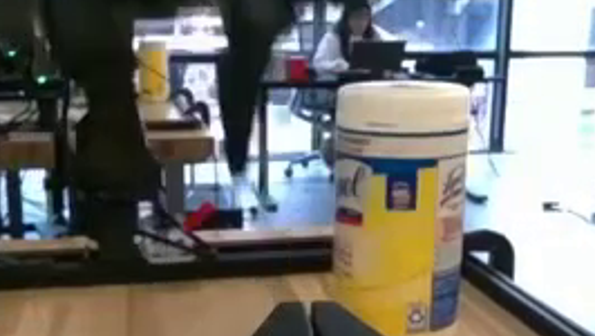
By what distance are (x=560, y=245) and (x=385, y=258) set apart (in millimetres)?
3361

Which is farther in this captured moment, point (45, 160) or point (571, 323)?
point (45, 160)

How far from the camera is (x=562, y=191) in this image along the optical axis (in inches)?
176.93

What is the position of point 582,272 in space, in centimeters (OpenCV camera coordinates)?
(125.5, 46.3, 327.7)

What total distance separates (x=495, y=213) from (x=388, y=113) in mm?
3841

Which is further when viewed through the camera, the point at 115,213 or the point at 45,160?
the point at 45,160

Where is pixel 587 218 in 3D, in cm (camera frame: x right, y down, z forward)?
(158.4, 28.1, 409.3)

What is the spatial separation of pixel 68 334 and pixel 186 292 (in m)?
0.139

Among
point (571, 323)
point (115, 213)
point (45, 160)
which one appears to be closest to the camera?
point (571, 323)

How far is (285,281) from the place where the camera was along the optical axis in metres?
0.749

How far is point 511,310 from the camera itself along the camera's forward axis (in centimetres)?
67.0

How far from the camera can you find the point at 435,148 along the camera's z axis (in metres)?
0.558

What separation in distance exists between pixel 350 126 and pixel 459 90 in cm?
9.1

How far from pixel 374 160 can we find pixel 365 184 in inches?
0.81

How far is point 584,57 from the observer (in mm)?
5040

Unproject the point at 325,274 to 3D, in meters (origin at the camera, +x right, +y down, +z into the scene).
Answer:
(0.028, 0.112, 0.768)

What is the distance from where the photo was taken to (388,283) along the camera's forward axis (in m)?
0.576

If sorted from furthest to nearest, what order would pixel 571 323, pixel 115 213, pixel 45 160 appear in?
pixel 45 160
pixel 115 213
pixel 571 323

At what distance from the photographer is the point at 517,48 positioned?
505.1 centimetres

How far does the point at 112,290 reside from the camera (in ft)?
2.336

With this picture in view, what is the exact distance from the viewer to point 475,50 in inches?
197.54

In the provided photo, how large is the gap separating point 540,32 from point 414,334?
4.839 meters
